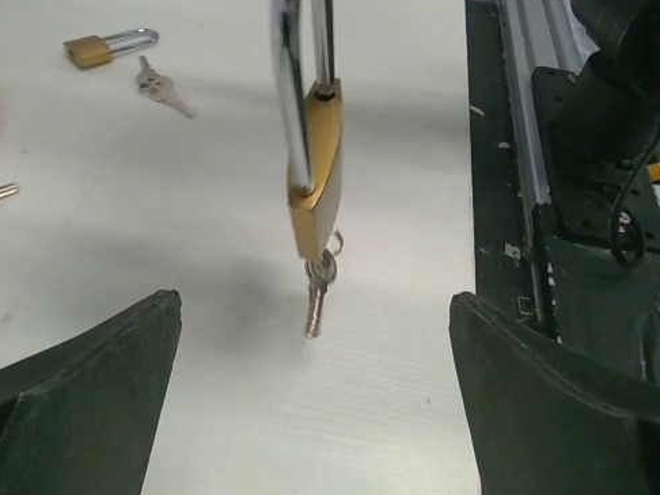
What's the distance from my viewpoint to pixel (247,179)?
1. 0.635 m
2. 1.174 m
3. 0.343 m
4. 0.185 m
3.
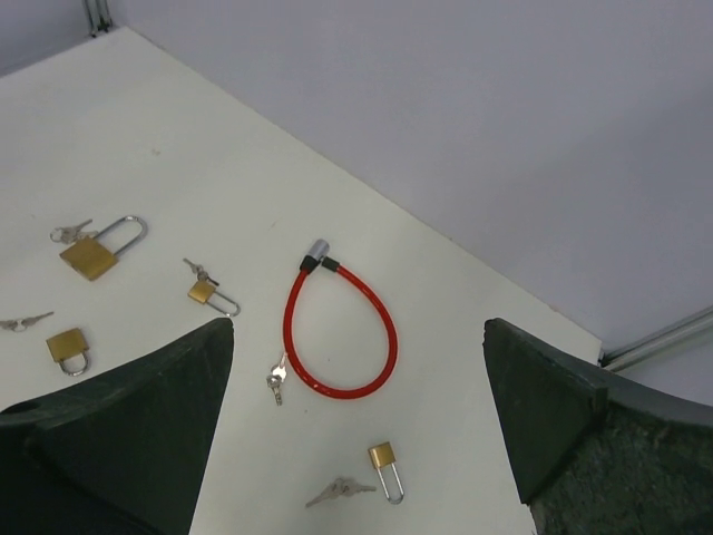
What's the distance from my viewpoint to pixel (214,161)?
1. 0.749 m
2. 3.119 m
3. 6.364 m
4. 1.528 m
1.
